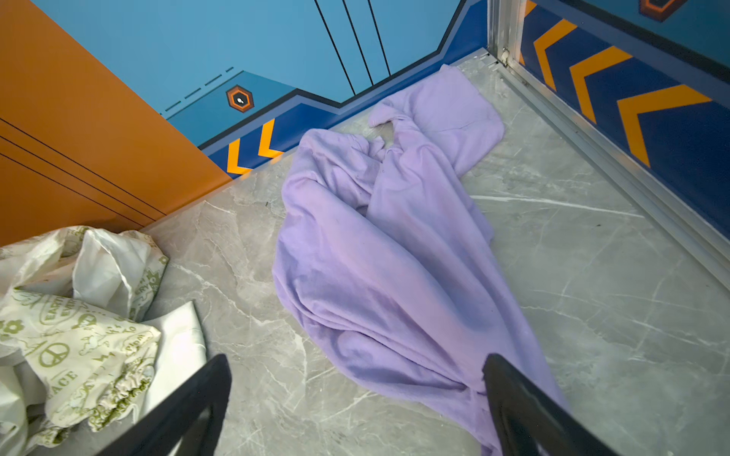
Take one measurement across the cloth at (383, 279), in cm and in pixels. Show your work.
Actual span ≈ 26.3 cm
Edge pixels: (281, 302), (493, 255)
Span in pixels = √((493 - 281)² + (302 - 255)²) = 217 px
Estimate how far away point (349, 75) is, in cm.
46.7
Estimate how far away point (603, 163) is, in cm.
28.2
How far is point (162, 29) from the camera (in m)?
0.367
